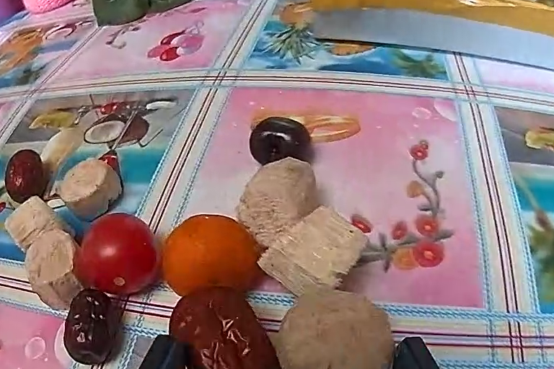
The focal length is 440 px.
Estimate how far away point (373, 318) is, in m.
0.116
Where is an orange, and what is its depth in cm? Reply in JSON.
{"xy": [206, 249], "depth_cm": 14.0}
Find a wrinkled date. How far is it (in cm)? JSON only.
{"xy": [230, 357], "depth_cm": 11.7}
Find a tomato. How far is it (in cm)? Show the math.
Location: (118, 259)
Edges: (108, 293), (132, 215)
Span in pixels = √((132 − 108)² + (293 − 215)²) = 82 px
Real span ≈ 2.9 cm
Distance from the camera = focal length × real span ÷ span in pixels = 440 × 2.9 ÷ 82 = 15.6 cm
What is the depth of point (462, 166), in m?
0.192
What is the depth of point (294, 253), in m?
0.136
